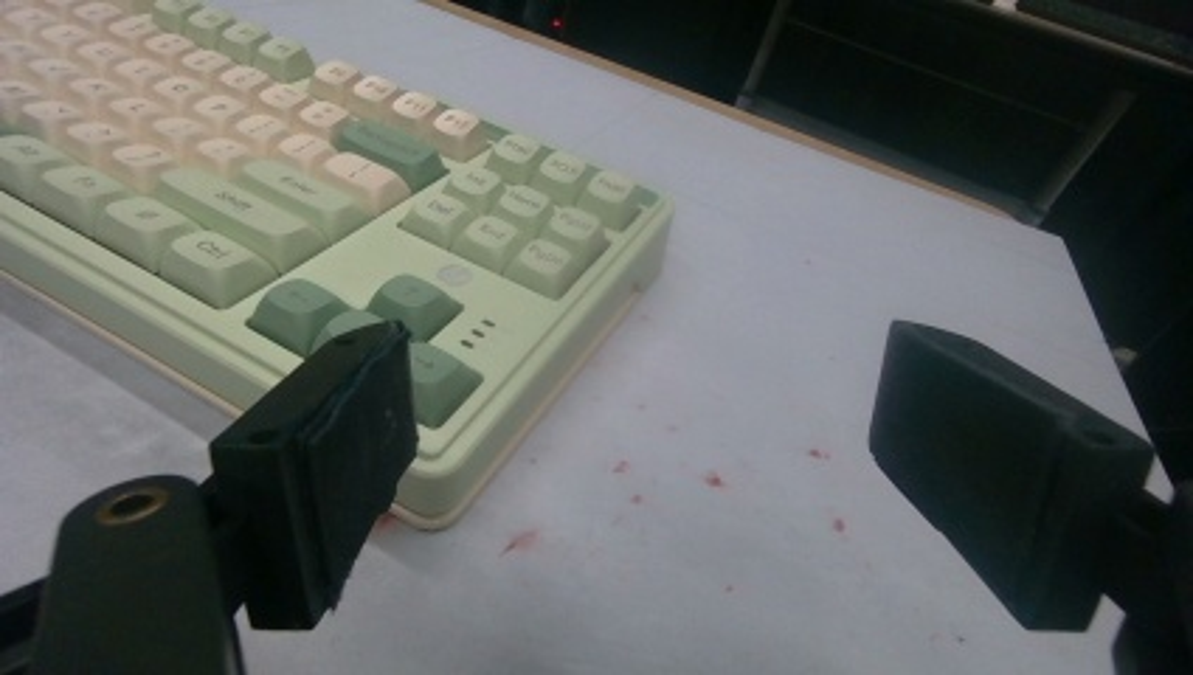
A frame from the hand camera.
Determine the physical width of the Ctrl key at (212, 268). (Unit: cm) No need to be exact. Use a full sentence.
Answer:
The physical width of the Ctrl key at (212, 268) comes out to 2 centimeters.
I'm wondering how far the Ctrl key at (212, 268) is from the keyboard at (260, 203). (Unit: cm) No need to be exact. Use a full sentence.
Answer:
Measured in 3D, the distance from the keyboard at (260, 203) to the Ctrl key at (212, 268) is 3 centimeters.
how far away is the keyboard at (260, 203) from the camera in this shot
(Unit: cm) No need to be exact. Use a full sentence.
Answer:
Along the camera's viewing axis, the keyboard at (260, 203) is 17 centimeters out.
